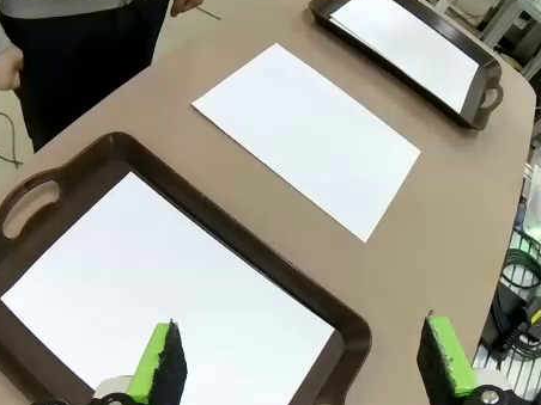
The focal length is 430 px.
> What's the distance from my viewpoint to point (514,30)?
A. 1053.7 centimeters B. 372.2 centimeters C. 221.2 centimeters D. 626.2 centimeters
C
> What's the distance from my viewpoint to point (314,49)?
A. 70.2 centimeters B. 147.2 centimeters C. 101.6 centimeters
A
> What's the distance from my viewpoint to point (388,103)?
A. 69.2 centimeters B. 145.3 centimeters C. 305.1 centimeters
A
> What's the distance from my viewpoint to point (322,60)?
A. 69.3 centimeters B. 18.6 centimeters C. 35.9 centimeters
A
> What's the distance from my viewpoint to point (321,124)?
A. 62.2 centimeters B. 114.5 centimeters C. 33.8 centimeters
A
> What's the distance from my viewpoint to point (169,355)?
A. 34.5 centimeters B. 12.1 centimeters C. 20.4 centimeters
B
